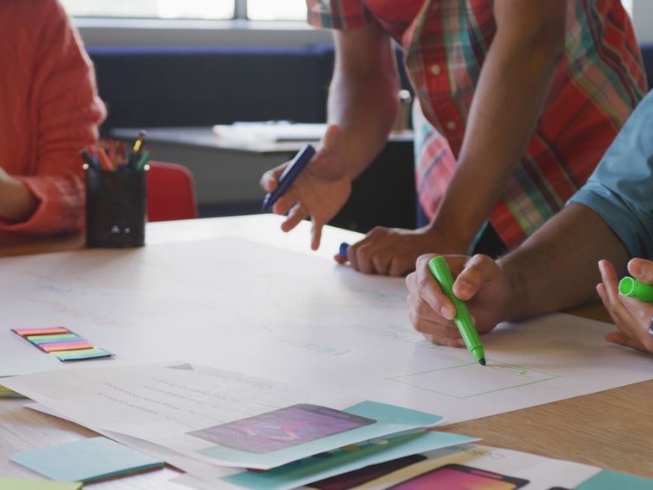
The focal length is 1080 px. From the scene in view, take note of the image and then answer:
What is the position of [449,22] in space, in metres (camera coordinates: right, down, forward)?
(0.20, -0.35, 1.71)

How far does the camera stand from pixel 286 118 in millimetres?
5314

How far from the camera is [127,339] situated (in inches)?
43.4

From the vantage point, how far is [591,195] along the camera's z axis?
1.36 m

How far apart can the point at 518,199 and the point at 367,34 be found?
402 mm

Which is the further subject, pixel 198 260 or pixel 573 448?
pixel 198 260

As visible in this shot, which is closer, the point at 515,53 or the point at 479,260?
the point at 479,260

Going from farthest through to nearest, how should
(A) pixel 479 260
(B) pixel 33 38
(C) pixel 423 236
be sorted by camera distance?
(B) pixel 33 38, (C) pixel 423 236, (A) pixel 479 260

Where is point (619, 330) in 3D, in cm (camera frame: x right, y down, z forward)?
(30, 9, 110)

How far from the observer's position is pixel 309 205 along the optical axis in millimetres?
1619

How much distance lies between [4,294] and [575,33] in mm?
962

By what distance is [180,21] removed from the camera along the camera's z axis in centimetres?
530

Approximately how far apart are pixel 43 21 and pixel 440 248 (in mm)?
880

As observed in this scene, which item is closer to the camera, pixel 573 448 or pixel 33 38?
pixel 573 448

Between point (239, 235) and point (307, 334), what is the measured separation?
0.67 meters

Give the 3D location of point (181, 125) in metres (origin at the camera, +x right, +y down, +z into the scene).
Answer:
(-0.68, -0.57, 5.09)

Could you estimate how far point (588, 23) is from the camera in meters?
1.73

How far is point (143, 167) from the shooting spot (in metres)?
1.66

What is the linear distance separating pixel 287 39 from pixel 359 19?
3.71 meters

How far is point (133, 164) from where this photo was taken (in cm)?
165

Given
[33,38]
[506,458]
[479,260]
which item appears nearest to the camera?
[506,458]

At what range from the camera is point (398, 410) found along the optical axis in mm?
851

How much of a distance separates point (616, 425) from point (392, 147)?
9.56ft
